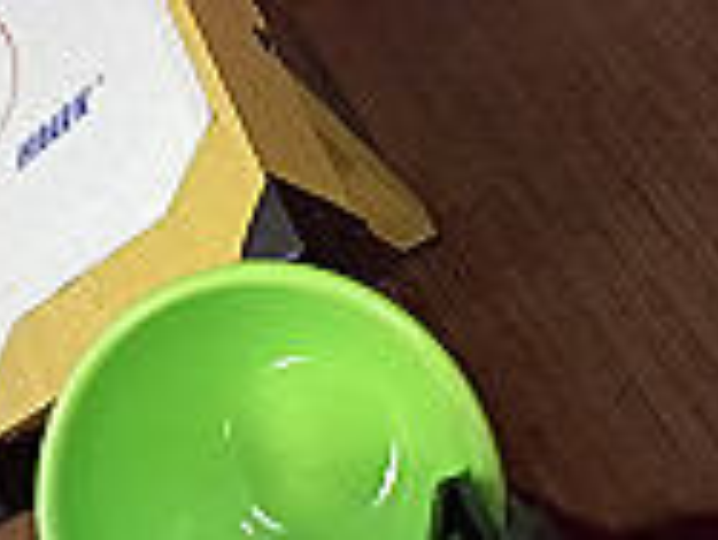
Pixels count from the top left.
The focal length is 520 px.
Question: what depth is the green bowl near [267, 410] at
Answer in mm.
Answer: 206 millimeters

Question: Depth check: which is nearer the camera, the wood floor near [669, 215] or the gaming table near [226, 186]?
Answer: the gaming table

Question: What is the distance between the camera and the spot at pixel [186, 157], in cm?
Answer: 32.8 centimeters

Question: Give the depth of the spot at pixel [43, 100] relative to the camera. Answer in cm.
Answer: 39.1 centimeters

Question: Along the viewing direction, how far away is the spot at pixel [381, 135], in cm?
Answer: 112.1 centimeters

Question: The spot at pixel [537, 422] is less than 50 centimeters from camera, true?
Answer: no

